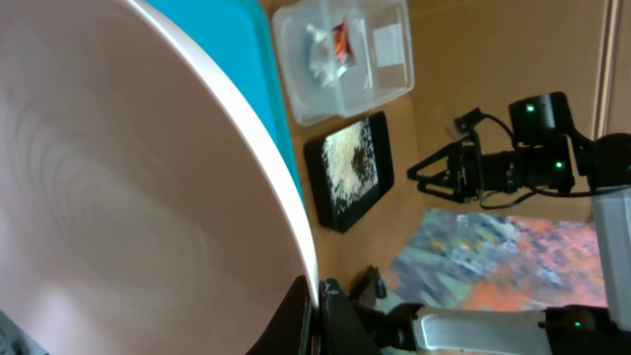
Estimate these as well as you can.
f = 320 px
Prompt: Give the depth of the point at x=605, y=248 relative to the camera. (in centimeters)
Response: approx. 40.2 cm

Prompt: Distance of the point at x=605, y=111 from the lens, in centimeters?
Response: approx. 75.5 cm

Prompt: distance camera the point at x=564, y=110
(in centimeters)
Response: approx. 42.4 cm

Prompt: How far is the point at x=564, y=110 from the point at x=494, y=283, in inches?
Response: approx. 32.6 in

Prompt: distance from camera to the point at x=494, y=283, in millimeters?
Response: approx. 1070 mm

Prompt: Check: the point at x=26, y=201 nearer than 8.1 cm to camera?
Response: no

